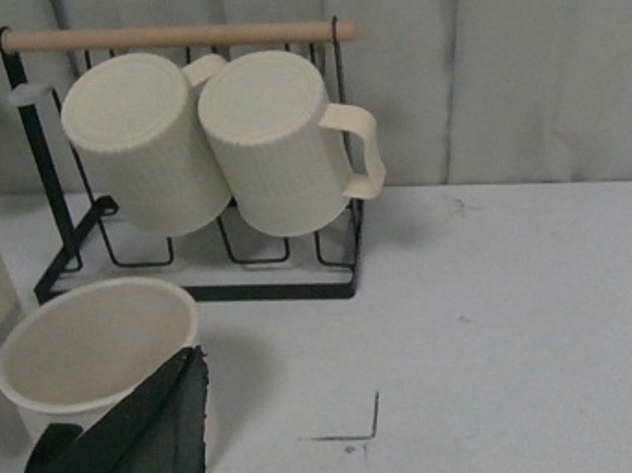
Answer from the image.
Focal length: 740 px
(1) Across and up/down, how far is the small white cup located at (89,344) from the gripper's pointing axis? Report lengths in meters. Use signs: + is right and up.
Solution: (-0.191, -0.211)
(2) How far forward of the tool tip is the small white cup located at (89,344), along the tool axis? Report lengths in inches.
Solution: 9.1
